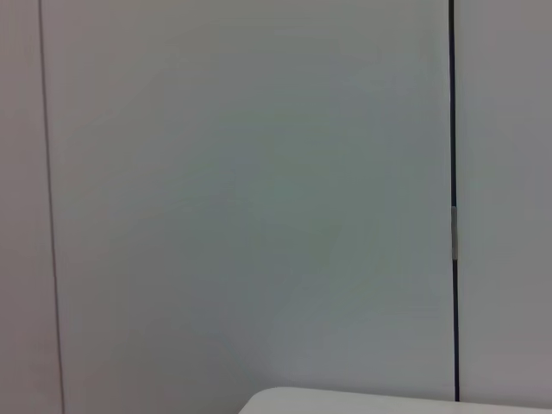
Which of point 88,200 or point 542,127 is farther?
point 88,200

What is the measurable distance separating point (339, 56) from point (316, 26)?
0.03 m

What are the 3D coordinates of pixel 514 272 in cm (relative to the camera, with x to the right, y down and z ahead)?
(20.2, 5.2, 43.8)

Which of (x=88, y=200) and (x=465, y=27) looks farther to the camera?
(x=88, y=200)

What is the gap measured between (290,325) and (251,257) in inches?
2.93

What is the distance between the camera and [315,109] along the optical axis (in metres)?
0.47

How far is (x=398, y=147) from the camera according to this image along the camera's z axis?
17.75 inches

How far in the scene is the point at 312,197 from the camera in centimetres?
47.7

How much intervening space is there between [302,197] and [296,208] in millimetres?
11

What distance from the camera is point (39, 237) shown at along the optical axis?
0.57 m

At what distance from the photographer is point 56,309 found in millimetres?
571

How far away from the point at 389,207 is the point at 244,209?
134mm

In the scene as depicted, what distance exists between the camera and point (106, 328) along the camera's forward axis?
1.827ft

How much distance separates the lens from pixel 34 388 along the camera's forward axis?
59.2cm

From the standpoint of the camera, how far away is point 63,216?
55.4cm

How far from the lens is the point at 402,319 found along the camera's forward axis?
469 mm

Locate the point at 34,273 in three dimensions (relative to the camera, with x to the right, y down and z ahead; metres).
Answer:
(-0.254, 0.070, 0.573)

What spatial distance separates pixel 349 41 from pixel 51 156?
0.32 m

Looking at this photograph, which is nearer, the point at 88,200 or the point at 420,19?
the point at 420,19

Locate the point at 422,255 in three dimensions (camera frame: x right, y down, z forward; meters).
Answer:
(0.132, 0.040, 0.457)

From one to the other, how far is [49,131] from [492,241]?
1.439ft
